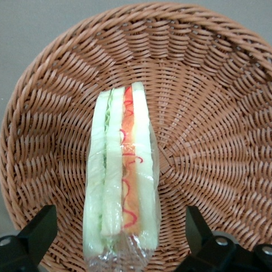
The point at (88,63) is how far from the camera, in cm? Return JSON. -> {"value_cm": 21.7}
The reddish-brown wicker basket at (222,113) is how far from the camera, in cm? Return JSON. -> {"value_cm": 23.5}
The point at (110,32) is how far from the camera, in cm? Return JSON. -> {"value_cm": 19.5}
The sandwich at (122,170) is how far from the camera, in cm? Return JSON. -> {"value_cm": 15.6}
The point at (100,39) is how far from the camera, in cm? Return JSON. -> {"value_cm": 20.0}
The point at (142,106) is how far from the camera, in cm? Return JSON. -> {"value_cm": 19.1}
